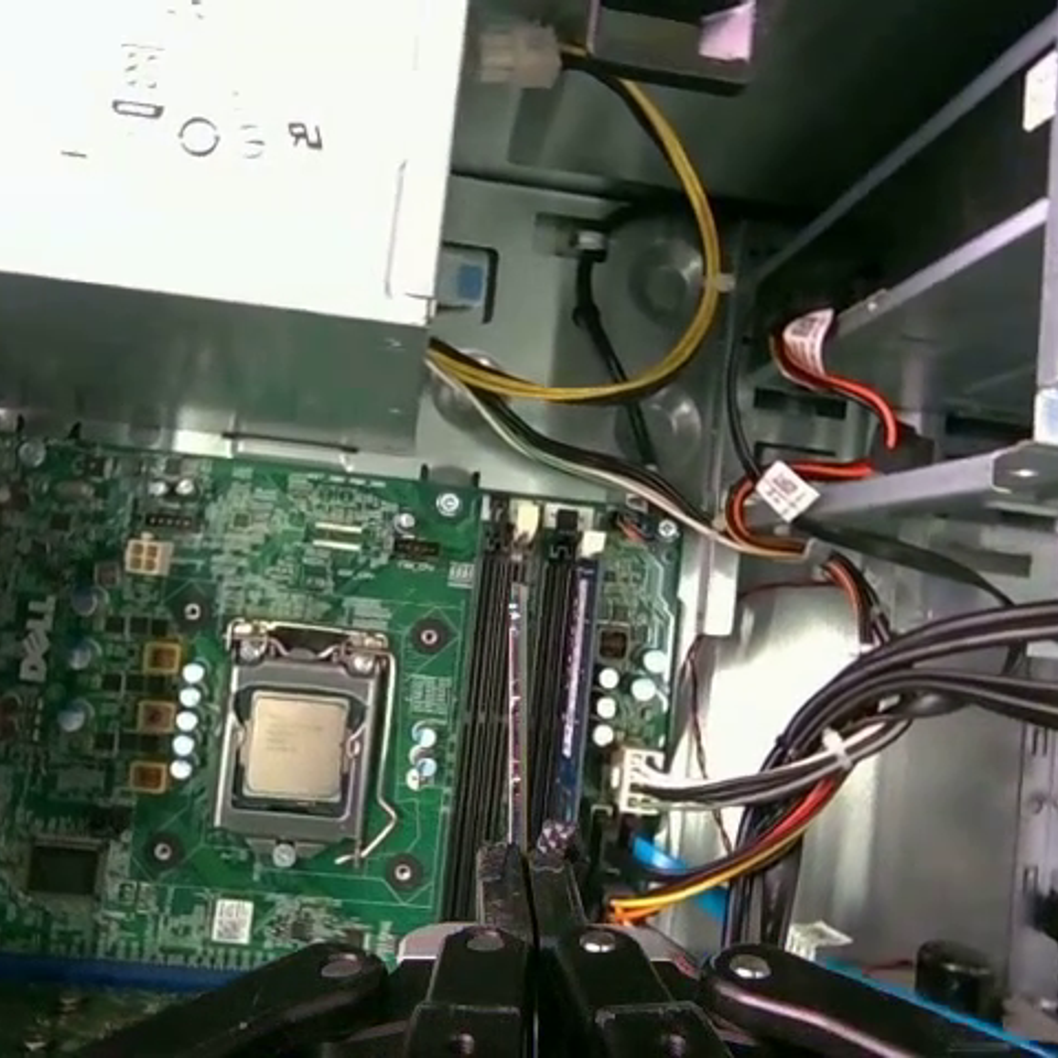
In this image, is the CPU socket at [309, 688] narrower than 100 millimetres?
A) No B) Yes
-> B) Yes
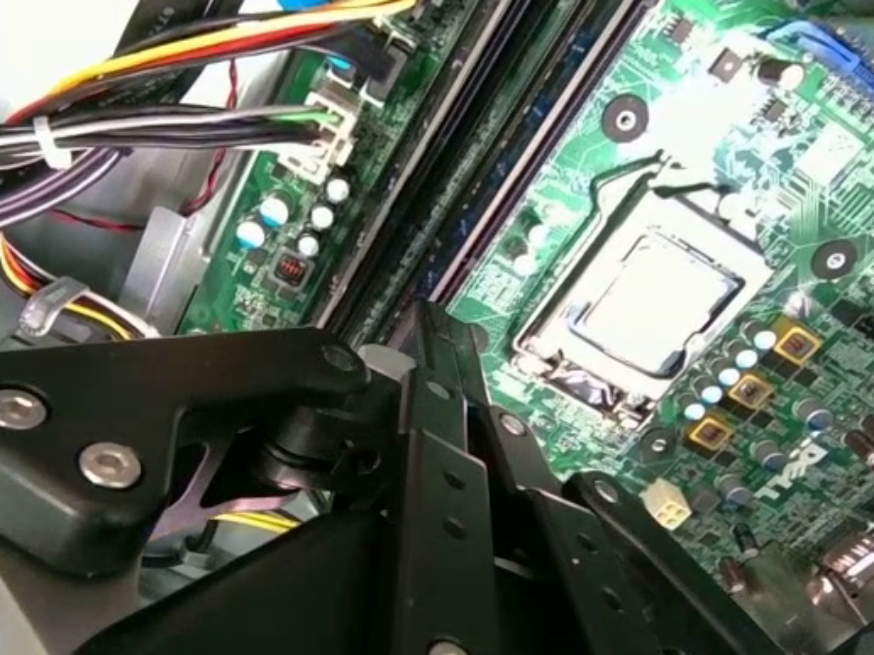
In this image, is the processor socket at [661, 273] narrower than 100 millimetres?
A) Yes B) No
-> A) Yes
